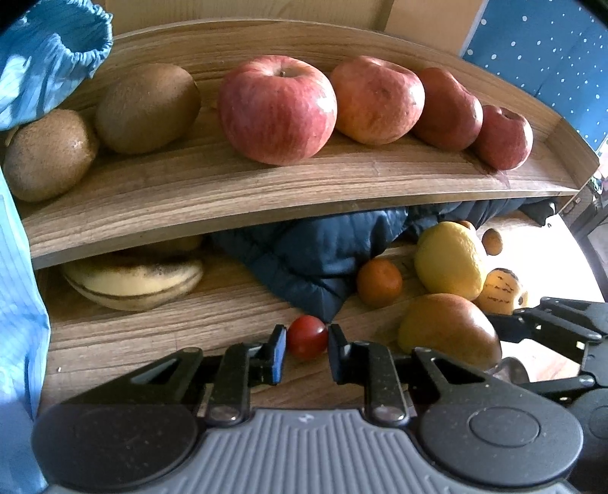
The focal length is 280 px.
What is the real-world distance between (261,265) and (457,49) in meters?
0.269

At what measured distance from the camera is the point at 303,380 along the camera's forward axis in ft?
0.529

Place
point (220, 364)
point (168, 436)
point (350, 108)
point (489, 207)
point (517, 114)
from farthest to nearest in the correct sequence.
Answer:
point (489, 207) > point (517, 114) > point (350, 108) > point (220, 364) > point (168, 436)

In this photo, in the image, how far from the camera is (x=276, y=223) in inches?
6.45

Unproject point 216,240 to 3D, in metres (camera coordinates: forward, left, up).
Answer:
(0.176, 0.058, 0.014)

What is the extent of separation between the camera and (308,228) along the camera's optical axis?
0.163 metres

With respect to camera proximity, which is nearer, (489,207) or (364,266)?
(364,266)

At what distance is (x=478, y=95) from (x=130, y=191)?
32.6cm

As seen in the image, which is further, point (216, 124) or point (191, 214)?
point (216, 124)

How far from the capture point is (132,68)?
11.8 centimetres

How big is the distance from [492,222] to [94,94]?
388 millimetres

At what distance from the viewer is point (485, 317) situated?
150 mm

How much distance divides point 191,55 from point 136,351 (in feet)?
0.623

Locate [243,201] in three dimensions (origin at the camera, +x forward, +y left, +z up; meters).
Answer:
(0.137, 0.032, 0.031)

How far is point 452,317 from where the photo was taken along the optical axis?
149 millimetres

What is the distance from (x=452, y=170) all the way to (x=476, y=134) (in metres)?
0.038

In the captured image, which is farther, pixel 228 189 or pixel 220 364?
pixel 228 189

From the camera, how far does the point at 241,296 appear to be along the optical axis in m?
0.181

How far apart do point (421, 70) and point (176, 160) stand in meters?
0.208

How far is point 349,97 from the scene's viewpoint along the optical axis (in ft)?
0.473

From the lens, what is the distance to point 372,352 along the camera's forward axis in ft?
0.303

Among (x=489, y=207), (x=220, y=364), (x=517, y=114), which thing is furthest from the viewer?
(x=489, y=207)

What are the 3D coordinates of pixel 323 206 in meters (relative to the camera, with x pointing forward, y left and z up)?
(0.150, -0.009, 0.031)
